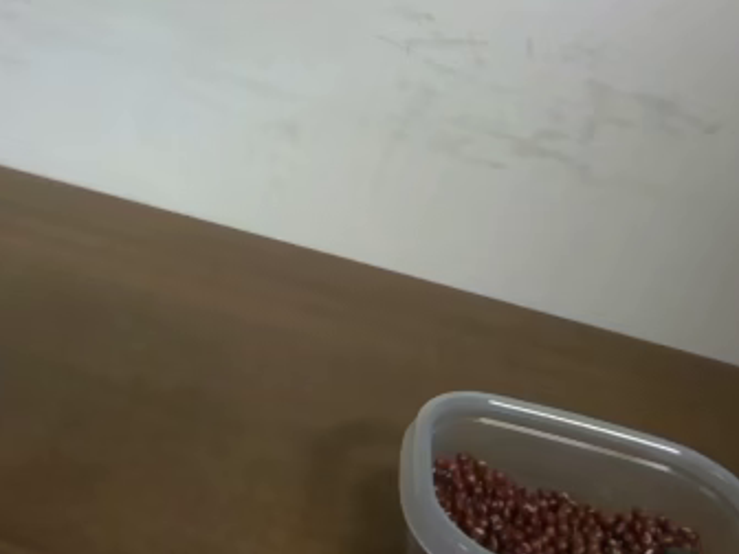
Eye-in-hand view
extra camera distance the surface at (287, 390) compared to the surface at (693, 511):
9.6 centimetres
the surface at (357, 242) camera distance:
63.1 centimetres
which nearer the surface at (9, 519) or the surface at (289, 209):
the surface at (9, 519)
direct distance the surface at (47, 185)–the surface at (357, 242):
27.7 centimetres
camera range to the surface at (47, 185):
60.8 centimetres
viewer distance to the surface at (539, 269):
63.1 centimetres
